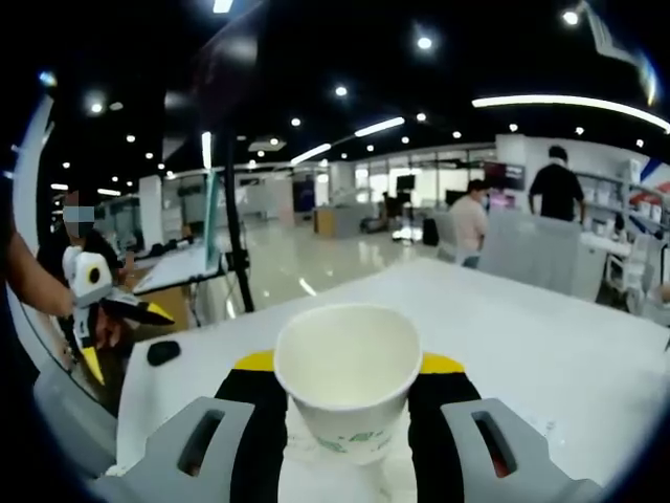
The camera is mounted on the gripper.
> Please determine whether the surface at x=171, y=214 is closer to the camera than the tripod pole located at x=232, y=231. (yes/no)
No
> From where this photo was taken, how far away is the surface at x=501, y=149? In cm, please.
347.8 cm
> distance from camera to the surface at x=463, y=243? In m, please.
1.716 m
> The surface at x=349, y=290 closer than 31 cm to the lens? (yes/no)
No
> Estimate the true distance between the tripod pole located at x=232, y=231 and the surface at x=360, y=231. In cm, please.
523.6 cm
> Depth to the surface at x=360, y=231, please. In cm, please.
579.5 cm
